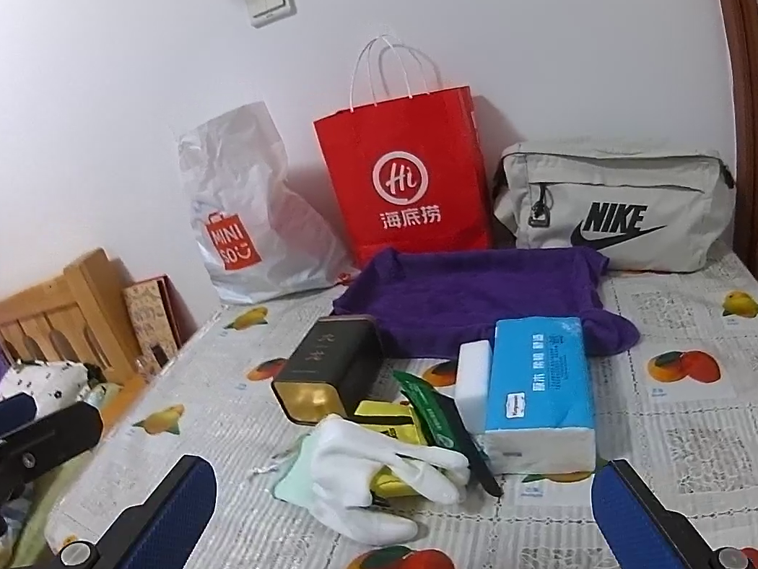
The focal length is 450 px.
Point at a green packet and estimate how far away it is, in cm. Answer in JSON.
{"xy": [437, 410], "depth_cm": 41.6}
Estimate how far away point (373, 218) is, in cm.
69.7
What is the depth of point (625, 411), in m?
0.38
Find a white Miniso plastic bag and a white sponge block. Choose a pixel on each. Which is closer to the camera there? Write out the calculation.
White Miniso plastic bag: at (264, 244), depth: about 66.1 cm
White sponge block: at (473, 378), depth: about 39.9 cm
Comparison: 39.9 < 66.1
Closer: white sponge block
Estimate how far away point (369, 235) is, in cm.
71.8
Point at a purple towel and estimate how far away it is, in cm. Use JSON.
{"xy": [432, 302], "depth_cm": 62.2}
